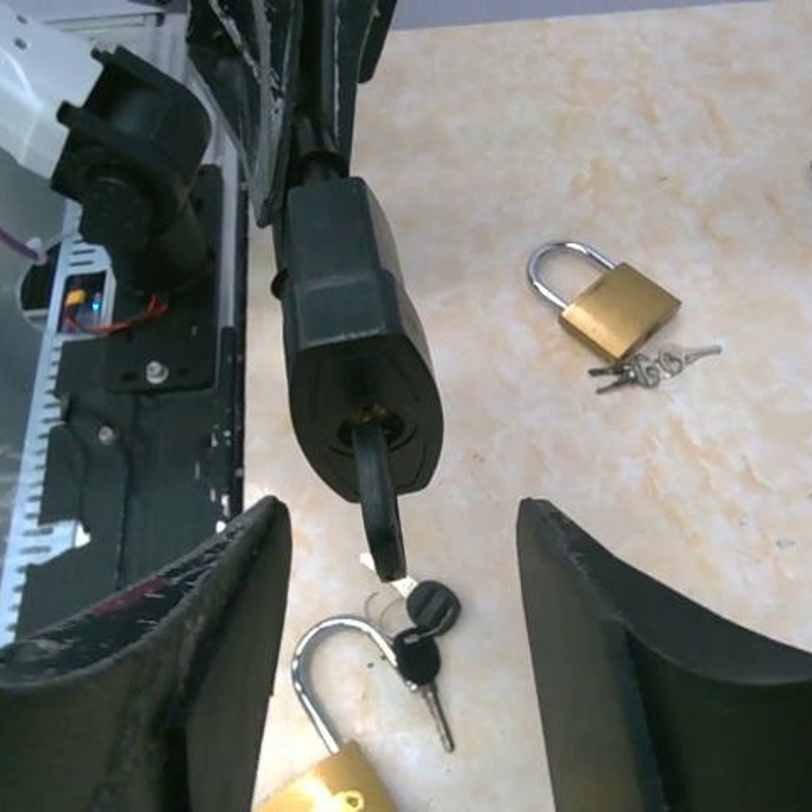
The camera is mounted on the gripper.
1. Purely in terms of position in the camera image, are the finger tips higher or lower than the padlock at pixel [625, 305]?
Lower.
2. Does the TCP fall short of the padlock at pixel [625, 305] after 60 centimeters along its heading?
No.
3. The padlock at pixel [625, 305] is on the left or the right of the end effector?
Right.
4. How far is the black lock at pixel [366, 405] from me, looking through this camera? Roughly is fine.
Around 14 centimeters.
